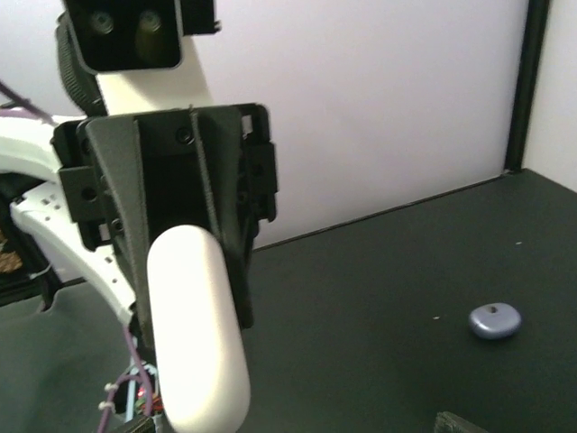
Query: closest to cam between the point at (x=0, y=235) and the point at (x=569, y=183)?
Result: The point at (x=569, y=183)
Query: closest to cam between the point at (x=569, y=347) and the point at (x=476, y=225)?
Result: The point at (x=569, y=347)
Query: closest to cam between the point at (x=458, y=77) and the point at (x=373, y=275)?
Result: The point at (x=373, y=275)
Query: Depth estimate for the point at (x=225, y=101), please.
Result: 67.3 cm
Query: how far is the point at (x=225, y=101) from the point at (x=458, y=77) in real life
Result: 45.7 cm
